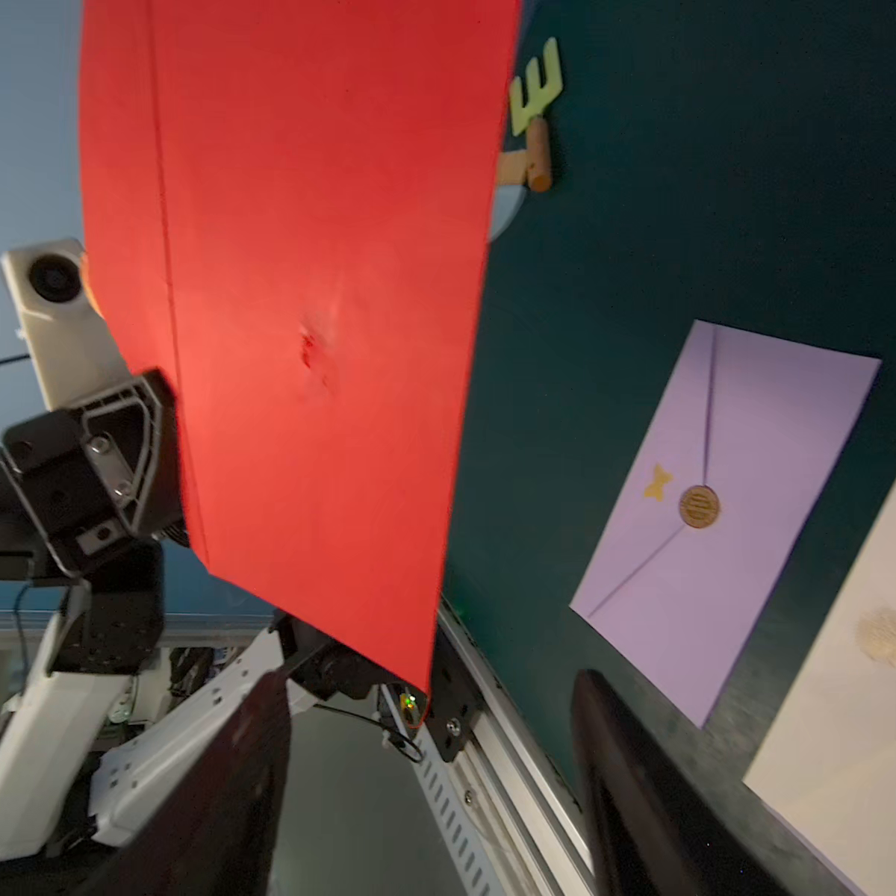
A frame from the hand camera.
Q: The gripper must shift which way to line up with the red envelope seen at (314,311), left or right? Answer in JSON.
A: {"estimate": "left"}
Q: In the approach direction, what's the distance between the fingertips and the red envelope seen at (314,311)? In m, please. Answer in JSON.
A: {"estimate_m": 0.065}
